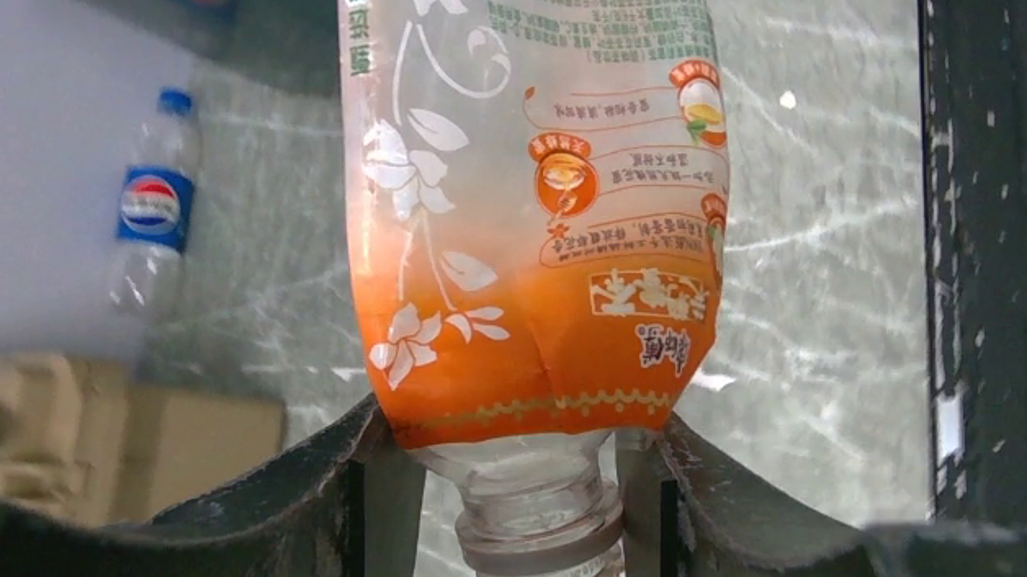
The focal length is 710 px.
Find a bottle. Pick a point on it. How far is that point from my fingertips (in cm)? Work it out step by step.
Where the fingertips would meet: pixel (526, 383), depth: about 14.9 cm
Bottle: pixel (156, 198), depth: about 67.1 cm
Ahead = object depth - fingertip depth = 67.1 - 14.9 = 52.2 cm
Right of the fingertips: about -37.7 cm
Down from the fingertips: about -11.5 cm
Straight-line distance = sqrt(ahead^2 + right^2 + down^2) = sqrt(52.2^2 + (-37.7)^2 + (-11.5)^2) = 65.4 cm
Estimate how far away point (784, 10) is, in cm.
44.3
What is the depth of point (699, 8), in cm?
12.9
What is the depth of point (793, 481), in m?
0.39
